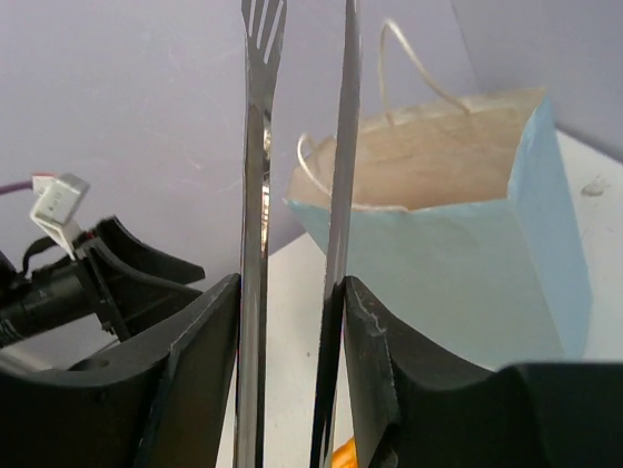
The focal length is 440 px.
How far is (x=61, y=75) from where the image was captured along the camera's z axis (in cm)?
61.8

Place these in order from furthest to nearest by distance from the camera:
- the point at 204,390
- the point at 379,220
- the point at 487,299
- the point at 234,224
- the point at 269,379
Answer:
the point at 234,224 > the point at 269,379 > the point at 487,299 > the point at 379,220 > the point at 204,390

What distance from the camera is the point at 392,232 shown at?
0.344 metres

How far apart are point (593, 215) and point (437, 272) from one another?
0.301 metres

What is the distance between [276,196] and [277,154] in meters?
0.082

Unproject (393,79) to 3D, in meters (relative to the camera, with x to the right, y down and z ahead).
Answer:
(0.140, -0.263, 0.744)

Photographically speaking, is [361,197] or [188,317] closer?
[188,317]

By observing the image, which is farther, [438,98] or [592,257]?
[438,98]

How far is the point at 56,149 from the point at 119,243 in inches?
12.29

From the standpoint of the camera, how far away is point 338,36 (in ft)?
2.236

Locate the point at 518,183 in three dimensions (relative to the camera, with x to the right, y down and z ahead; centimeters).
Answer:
(13.4, -3.3, 28.0)

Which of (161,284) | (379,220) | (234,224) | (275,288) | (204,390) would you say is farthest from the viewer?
(234,224)

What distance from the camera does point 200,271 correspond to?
50.7 cm

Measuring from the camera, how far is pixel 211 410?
0.336ft

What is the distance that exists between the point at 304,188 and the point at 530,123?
19.5 cm

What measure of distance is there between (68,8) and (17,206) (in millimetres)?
322

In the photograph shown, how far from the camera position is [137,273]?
40.2 centimetres

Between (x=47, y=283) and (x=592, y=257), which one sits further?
(x=592, y=257)

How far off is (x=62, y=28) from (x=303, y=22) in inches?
13.24

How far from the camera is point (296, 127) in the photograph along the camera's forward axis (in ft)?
2.434

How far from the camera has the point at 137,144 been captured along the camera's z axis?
2.278ft

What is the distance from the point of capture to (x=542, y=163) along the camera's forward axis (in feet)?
1.057

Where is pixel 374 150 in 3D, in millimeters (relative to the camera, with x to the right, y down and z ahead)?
(66, -87, 456)
